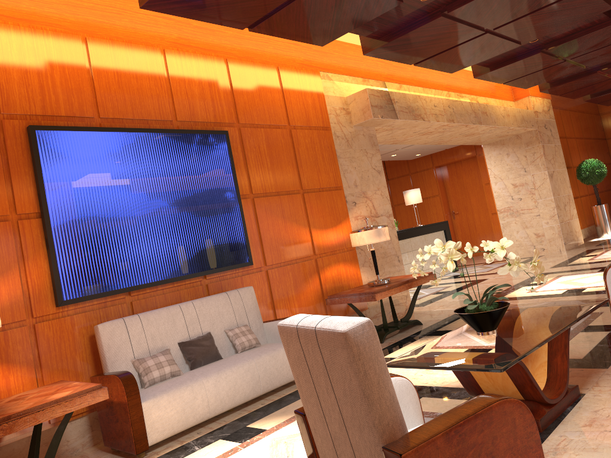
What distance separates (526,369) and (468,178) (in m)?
12.4

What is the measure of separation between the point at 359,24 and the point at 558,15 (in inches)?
104

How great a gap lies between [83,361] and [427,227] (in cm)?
826

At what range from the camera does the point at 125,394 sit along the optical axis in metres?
3.64

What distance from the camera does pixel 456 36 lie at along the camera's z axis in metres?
6.21

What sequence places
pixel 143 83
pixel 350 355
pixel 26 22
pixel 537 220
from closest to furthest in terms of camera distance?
pixel 350 355 < pixel 26 22 < pixel 143 83 < pixel 537 220

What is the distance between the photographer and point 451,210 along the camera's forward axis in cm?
1504

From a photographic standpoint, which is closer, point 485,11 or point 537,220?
point 485,11

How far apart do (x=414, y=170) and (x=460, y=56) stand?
842 centimetres

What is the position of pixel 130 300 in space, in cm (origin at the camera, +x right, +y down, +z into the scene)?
(-152, 81, 459)

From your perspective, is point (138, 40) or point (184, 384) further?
point (138, 40)

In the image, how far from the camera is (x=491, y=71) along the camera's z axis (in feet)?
26.7

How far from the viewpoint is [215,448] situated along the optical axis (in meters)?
3.57

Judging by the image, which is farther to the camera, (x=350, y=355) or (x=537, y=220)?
(x=537, y=220)

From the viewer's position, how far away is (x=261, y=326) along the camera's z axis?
5.13m

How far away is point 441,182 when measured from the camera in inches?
591

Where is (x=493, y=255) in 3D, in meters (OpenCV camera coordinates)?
(1.09, 0.28, 3.05)

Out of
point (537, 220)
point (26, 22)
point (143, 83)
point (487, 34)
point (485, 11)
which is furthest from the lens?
point (537, 220)

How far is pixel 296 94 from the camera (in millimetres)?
6622

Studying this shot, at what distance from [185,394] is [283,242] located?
2351mm

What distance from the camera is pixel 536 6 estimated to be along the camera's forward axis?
18.9 ft

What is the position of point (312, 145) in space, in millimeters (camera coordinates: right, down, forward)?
(94, -782, 6657)

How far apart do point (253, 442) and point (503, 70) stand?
6.88m
